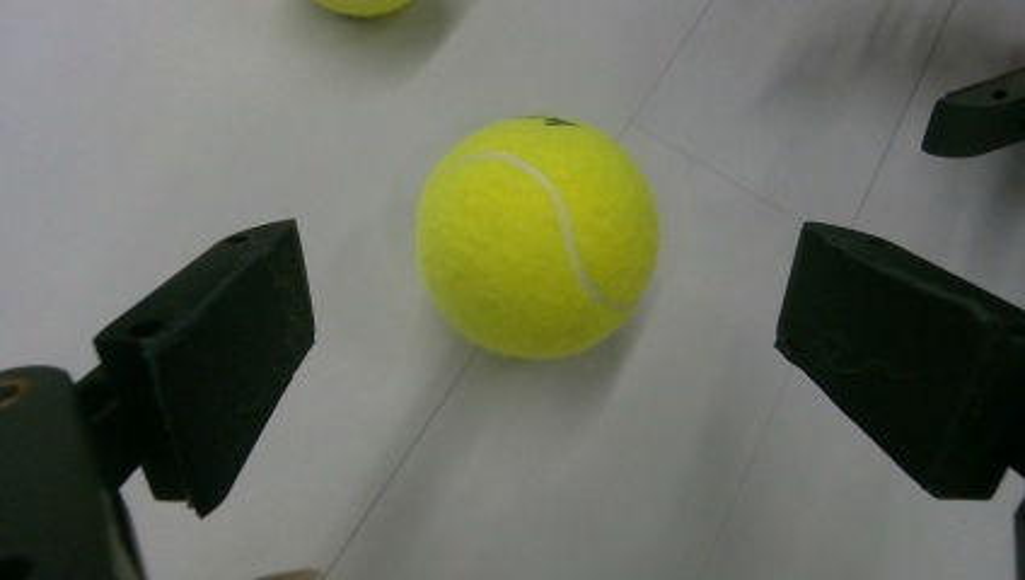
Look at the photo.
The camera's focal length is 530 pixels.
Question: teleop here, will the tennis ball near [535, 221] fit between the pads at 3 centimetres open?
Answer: no

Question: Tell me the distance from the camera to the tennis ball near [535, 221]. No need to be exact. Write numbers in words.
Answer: twelve centimetres

